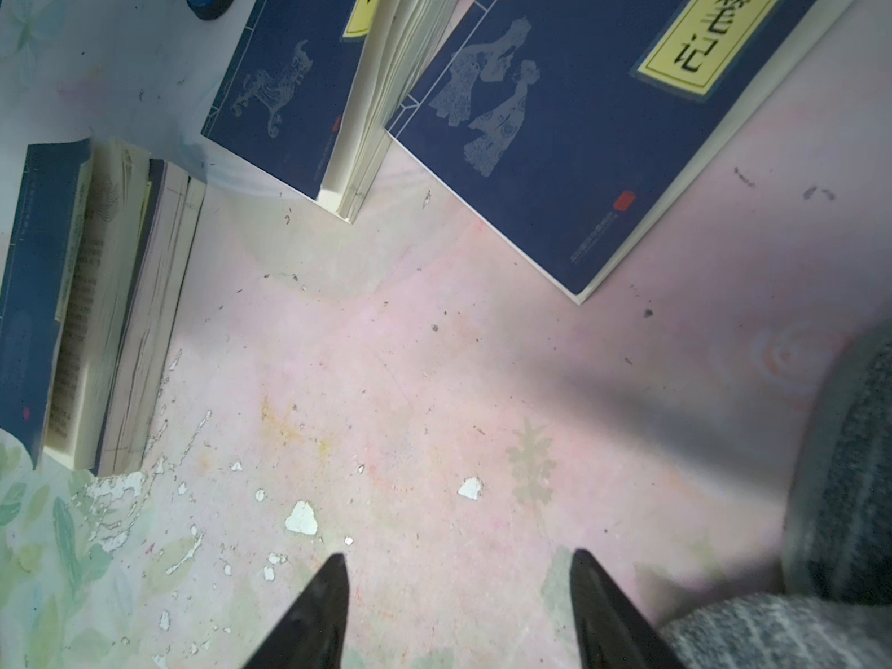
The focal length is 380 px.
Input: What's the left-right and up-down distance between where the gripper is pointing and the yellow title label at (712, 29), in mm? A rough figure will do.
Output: right by 98, up by 123
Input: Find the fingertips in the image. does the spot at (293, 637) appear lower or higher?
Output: Lower.
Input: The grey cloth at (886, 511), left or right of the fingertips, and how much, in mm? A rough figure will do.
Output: right by 144
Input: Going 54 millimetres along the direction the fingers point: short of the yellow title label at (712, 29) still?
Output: Yes.
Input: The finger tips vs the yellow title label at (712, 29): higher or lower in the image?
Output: Lower.
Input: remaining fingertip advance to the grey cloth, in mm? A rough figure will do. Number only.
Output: 27
